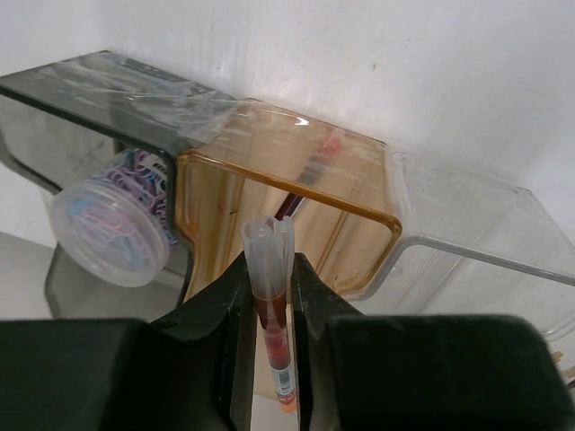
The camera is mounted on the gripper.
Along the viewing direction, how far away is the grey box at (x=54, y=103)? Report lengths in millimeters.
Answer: 118 millimeters
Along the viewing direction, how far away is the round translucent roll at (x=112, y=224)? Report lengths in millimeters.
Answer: 163 millimeters
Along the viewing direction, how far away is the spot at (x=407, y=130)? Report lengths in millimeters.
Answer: 162 millimeters
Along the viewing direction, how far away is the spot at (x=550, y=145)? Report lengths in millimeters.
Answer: 153 millimeters
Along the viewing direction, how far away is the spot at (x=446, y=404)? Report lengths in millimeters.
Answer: 29 millimeters
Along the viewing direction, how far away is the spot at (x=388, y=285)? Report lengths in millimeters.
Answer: 224 millimeters
